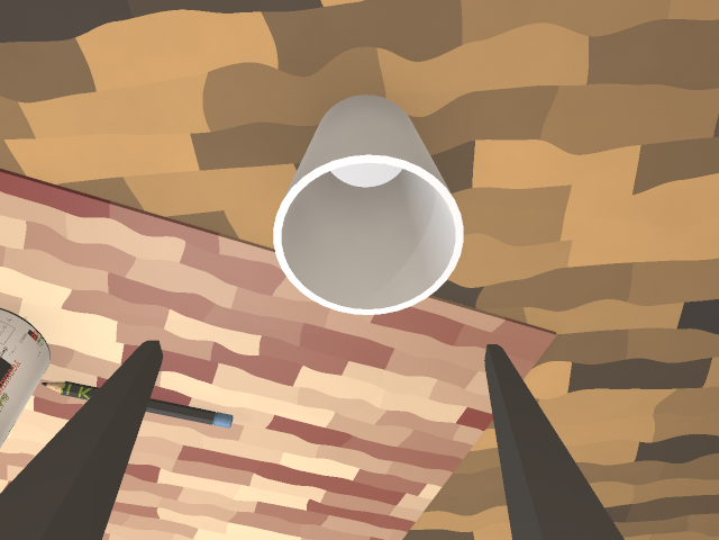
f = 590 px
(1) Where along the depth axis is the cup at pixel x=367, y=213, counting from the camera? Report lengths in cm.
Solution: approx. 28.8 cm
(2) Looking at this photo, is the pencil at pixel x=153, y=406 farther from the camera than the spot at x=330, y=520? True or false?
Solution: false
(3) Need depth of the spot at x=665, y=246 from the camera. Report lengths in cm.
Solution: approx. 33.1 cm
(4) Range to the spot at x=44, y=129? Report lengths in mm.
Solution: approx. 290 mm
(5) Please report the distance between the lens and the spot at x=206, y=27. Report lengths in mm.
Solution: approx. 262 mm
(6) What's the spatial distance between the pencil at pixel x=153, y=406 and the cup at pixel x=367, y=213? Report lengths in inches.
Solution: approx. 8.3 in
